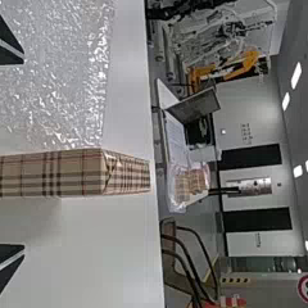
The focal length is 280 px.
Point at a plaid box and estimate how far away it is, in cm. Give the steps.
Location: (49, 173)
Edge pixels: (63, 150), (65, 196)
Size in the image = √((65 − 63)² + (196 − 150)²) = 46 px
Actual size ≈ 3.2 cm
Distance = focal length × actual size / size in the image = 280 × 3.2 / 46 = 19.5 cm
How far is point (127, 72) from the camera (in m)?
0.551
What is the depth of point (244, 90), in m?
6.420
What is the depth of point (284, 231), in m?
6.215
